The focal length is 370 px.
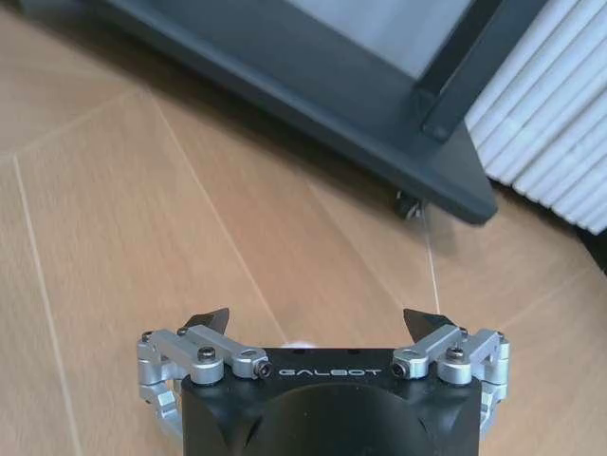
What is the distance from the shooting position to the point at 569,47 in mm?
569

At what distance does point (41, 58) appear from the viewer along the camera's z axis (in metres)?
0.367

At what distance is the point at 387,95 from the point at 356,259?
0.281 m

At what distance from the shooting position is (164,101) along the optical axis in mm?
415

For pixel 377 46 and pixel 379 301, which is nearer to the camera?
pixel 379 301

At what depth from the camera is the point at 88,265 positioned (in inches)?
9.50

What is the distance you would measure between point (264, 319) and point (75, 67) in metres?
0.331

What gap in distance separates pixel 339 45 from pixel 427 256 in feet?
1.284

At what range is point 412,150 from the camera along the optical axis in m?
0.420

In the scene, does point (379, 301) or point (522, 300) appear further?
point (522, 300)

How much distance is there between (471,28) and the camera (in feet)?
1.930

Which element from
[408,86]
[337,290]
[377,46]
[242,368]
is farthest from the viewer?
[377,46]

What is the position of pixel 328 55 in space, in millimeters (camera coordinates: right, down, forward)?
(44, -255, 536)

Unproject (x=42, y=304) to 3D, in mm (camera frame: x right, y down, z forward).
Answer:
(-147, 42, 212)

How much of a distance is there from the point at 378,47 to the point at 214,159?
537mm

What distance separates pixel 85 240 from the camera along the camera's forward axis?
0.252 m

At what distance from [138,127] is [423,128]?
1.140ft

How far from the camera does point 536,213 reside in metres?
0.744

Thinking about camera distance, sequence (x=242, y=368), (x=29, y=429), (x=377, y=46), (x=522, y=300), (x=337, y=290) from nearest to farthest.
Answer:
(x=242, y=368)
(x=29, y=429)
(x=337, y=290)
(x=522, y=300)
(x=377, y=46)

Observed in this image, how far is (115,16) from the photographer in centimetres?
37.4

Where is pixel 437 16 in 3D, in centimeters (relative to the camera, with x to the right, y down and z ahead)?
(26.7, -41.1, 70.4)

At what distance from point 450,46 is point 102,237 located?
2.026 ft

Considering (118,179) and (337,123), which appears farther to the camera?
(337,123)
